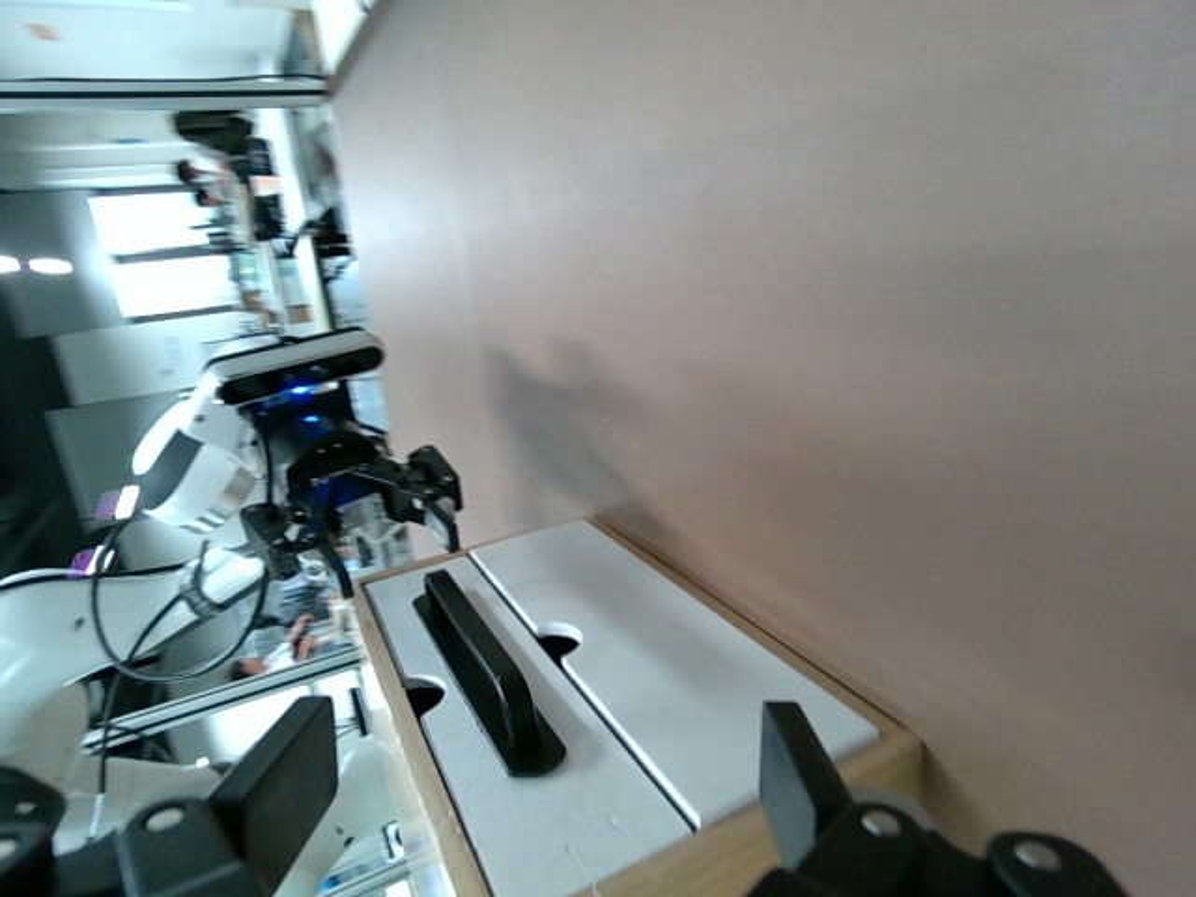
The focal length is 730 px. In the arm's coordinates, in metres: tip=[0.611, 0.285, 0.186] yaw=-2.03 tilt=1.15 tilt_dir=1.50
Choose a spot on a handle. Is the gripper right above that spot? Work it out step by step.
Handle: pixel (492, 683)
Going straight down, the gripper lands at: (1072, 513)
Error right in the image ~ -0.141 m
Error up in the image ~ -0.125 m
Image right, in the arm's axes = (cos(yaw), sin(yaw)) = (cos(-2.03), sin(-2.03)) = (-0.443, -0.896)
Image up, in the arm's axes = (-sin(yaw), cos(yaw)) = (0.896, -0.443)
Move = error right * image right + error up * image up = -0.141 * (-0.443, -0.896) + (-0.125) * (0.896, -0.443) = (-0.050, 0.182) m
Goal = tip + move = (0.611, 0.285) + (-0.050, 0.182) = (0.561, 0.467) m
Distance to move = sqrt((-0.050)**2 + 0.182**2) = 0.189 m
Lined up (within 0.02 m)? 0.189 >= 0.02, so no
